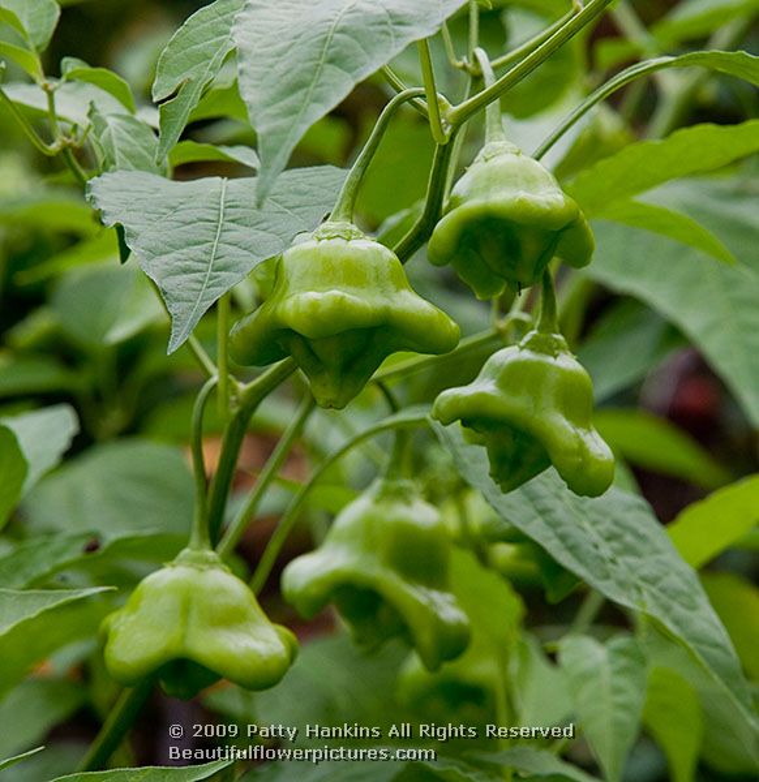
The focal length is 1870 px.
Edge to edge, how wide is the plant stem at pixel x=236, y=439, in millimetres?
About 5 millimetres.
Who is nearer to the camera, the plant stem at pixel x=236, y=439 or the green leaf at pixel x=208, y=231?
It's the green leaf.
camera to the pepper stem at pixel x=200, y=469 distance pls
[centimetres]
It's roughly 52.7 centimetres from the lens.
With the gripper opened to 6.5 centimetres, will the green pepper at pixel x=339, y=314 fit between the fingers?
yep
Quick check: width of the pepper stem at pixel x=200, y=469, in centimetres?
Looks like 0.3 centimetres.
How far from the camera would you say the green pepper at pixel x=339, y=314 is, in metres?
Looks like 0.441 metres.
